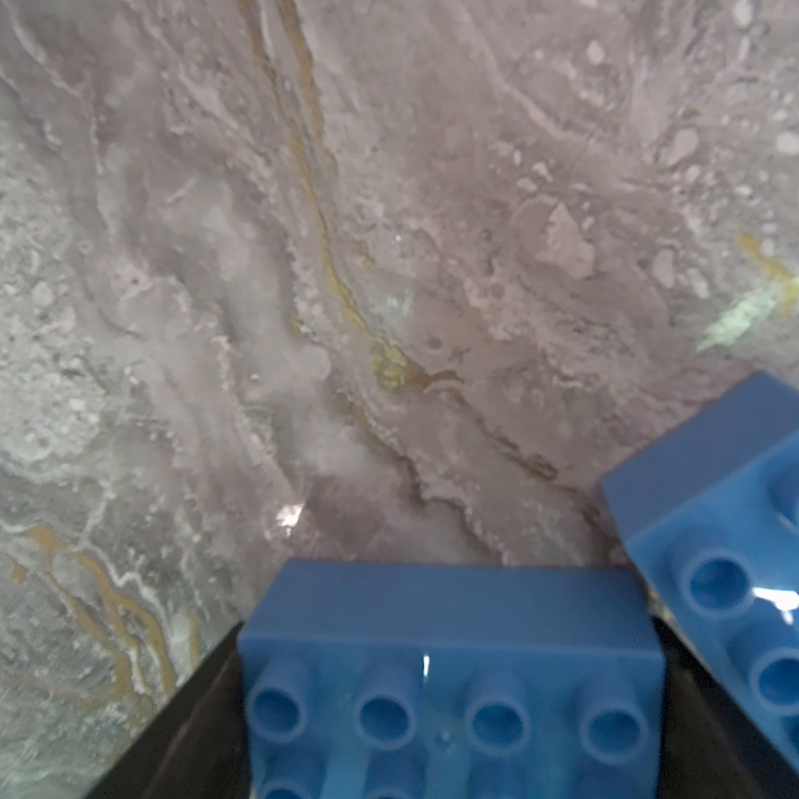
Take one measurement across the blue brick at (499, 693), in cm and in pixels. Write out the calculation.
Actual size ≈ 6.2 cm
Endpoints: (243, 693), (663, 693)
Size in pixels = 663 - 243 = 420 px
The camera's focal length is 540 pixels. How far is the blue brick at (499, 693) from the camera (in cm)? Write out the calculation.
Depth = focal length · actual size / size in pixels = 540 · 6.2 / 420 = 8.0 cm
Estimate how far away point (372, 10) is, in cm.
8.0
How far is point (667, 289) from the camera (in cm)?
8.4
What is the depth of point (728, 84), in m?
0.078
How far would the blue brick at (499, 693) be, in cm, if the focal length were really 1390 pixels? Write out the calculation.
Depth = focal length · actual size / size in pixels = 1390 · 6.2 / 420 = 20.5 cm
